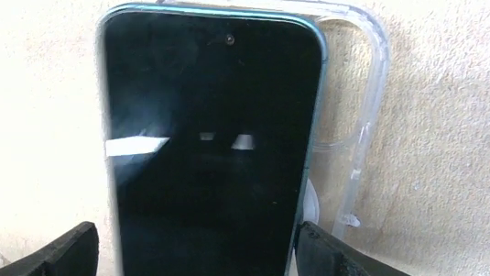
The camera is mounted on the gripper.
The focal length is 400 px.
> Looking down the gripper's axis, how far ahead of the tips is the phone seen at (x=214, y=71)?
Approximately 24 millimeters
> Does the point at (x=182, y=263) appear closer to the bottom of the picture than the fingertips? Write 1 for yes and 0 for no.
1
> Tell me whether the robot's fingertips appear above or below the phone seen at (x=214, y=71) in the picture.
Below
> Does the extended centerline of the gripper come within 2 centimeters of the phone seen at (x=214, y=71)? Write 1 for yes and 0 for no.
0
